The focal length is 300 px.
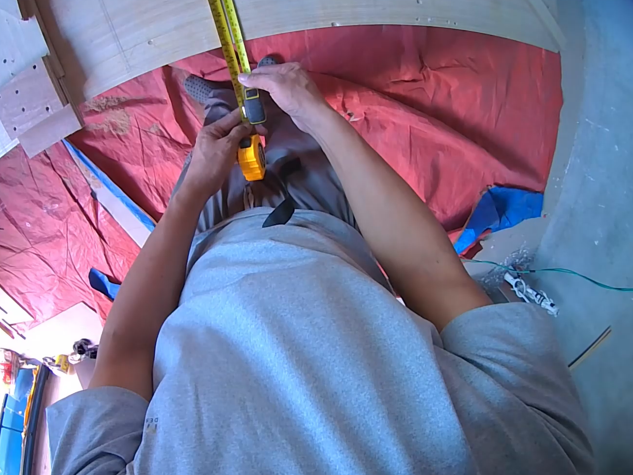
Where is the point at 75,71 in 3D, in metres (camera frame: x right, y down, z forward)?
(-0.362, -0.284, 0.306)

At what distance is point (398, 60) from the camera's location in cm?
111.4

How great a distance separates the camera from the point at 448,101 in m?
1.311

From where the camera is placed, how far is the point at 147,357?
0.301m

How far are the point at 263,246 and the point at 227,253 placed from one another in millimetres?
53

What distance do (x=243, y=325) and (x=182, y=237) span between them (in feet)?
0.653

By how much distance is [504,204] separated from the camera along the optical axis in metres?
1.980

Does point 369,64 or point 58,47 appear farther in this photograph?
point 369,64

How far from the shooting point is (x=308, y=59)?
1.077 m

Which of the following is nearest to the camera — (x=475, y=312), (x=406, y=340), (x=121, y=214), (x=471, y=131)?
(x=406, y=340)

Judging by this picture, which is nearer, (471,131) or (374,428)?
(374,428)

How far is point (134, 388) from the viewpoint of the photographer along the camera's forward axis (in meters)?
0.241

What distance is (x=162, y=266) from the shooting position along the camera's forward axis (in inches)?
13.70

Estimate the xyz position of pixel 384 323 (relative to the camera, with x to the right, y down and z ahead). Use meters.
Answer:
(0.059, 0.070, 0.237)

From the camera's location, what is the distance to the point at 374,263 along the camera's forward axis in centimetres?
42.0

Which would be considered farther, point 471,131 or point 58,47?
point 471,131

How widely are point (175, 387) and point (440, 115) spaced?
5.247 feet

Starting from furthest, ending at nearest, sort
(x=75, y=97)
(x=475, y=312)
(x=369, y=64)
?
(x=369, y=64), (x=75, y=97), (x=475, y=312)

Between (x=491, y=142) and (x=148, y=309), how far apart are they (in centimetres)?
187.9

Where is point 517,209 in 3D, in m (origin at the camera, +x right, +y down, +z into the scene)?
(1.651, -0.260, 2.024)

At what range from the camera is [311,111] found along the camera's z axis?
384 mm

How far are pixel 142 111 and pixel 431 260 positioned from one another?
4.086 feet

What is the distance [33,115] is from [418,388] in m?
0.621
